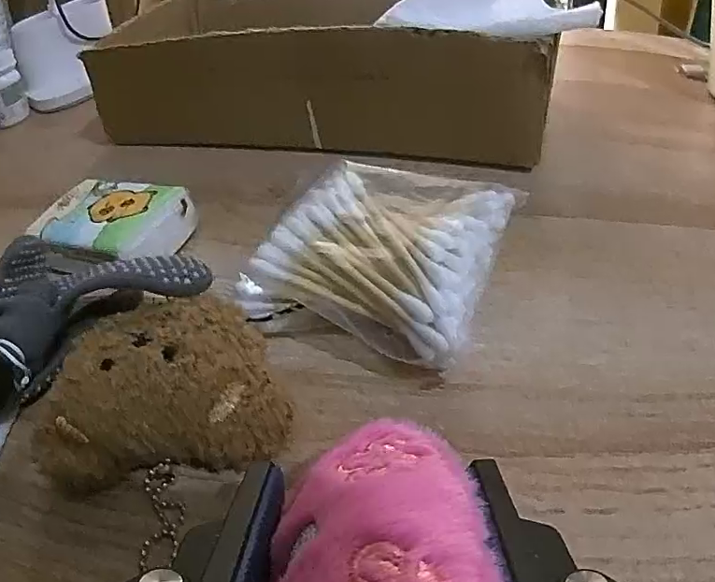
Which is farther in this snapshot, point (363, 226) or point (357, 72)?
point (357, 72)

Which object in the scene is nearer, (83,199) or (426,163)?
(83,199)

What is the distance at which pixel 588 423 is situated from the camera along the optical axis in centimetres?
15.3

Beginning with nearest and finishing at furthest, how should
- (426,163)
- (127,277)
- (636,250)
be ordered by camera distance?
(127,277)
(636,250)
(426,163)

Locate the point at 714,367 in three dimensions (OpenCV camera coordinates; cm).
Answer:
(11.7, 2.4, 16.2)

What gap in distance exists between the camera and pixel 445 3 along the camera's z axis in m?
0.232

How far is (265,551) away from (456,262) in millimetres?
103

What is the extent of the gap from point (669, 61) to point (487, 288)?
34.5 centimetres

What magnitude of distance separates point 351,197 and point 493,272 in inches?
2.35

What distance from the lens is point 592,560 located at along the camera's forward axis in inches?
4.78

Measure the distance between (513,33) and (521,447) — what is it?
17.1 cm

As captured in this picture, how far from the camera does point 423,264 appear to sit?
0.557ft

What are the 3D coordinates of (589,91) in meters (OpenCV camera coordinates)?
(0.151, -0.133, 0.342)

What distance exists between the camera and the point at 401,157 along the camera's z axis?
283 millimetres

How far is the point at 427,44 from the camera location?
229 mm

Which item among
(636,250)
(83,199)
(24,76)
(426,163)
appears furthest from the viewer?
(24,76)

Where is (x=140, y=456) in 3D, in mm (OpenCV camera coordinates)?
(-58, 43, 141)

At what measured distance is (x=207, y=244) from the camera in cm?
23.9

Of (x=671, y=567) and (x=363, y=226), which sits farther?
(x=363, y=226)

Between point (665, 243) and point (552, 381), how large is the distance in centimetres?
9.6

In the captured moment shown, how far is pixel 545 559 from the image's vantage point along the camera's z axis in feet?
0.267

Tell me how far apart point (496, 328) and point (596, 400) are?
4.2 centimetres

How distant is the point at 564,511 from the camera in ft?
0.437
